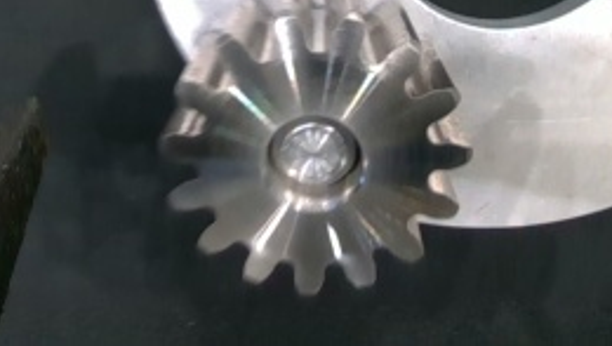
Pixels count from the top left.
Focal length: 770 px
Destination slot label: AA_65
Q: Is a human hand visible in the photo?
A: No, there is no human hand visible in the photo.
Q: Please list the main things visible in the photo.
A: Toothed gear, central pin, metal plate, dark surface
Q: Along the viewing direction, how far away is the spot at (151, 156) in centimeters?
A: 16.9cm
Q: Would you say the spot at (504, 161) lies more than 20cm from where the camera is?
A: no
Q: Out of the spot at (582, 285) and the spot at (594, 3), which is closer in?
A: the spot at (594, 3)
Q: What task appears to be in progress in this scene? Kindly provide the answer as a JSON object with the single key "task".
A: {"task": "gear assembly or handling"}
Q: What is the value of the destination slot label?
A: AA_65
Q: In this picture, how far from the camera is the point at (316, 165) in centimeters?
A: 11.8cm
